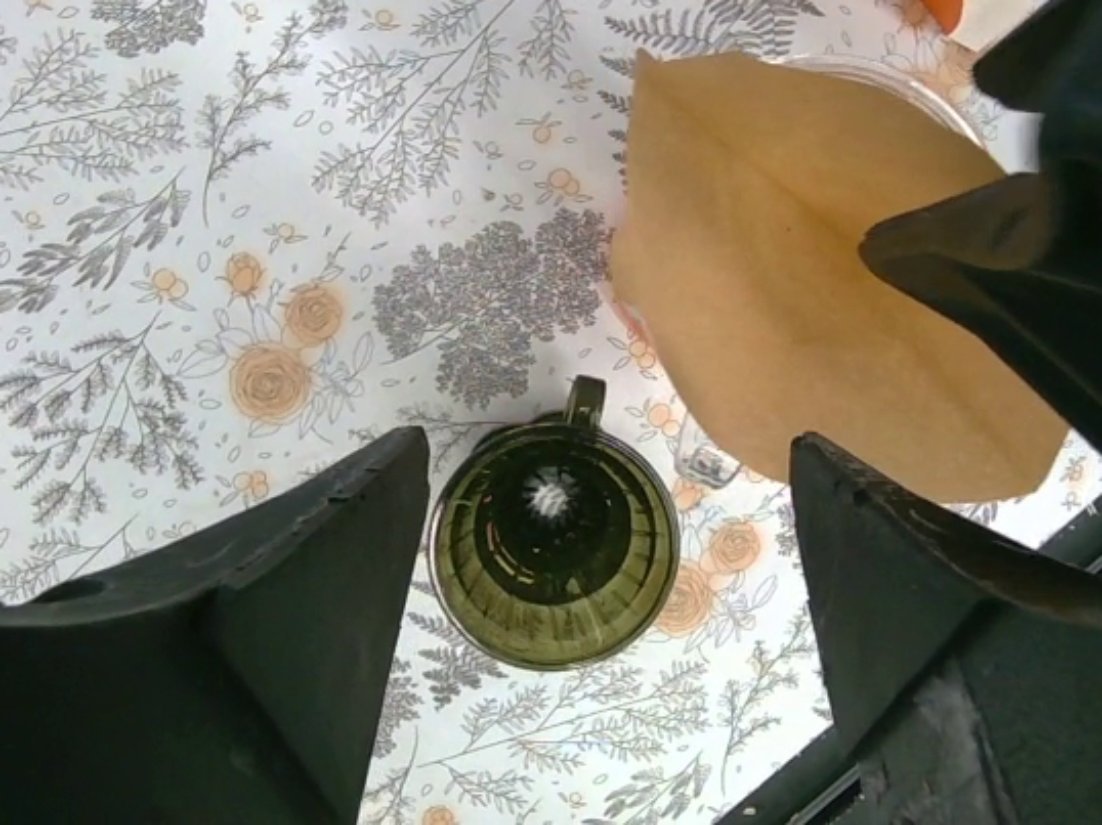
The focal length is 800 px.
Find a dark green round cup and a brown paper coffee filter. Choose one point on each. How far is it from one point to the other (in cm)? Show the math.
Dark green round cup: at (556, 539), depth ≈ 40.5 cm
Brown paper coffee filter: at (765, 168), depth ≈ 18.9 cm
Difference across the image ≈ 15.6 cm
Depth difference = 40.5 − 18.9 = 21.6 cm
Distance = √(difference across the image² + depth difference²) = √(15.6² + 21.6²) = 26.6 cm
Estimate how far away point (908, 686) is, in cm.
8.9
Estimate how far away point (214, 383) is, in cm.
39.7
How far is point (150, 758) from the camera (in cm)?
6.4
